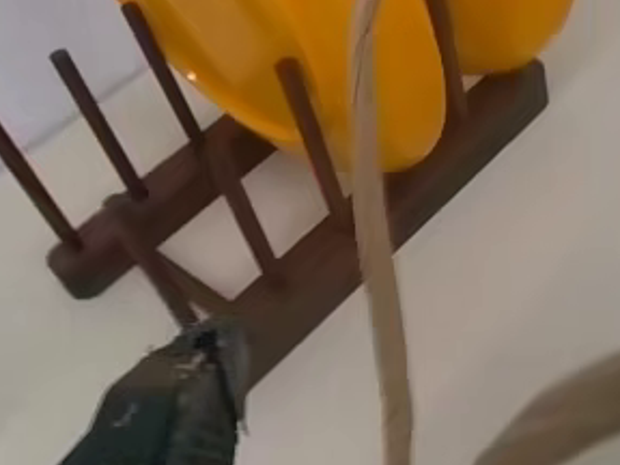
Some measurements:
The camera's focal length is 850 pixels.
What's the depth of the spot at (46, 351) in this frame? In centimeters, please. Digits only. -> 36.1
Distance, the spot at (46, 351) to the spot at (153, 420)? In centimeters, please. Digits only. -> 30.2
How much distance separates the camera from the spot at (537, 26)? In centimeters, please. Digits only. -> 32.3
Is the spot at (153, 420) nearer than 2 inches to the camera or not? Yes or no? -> No.
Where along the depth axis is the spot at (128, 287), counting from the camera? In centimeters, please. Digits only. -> 37.3
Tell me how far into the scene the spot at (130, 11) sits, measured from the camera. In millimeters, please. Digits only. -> 344
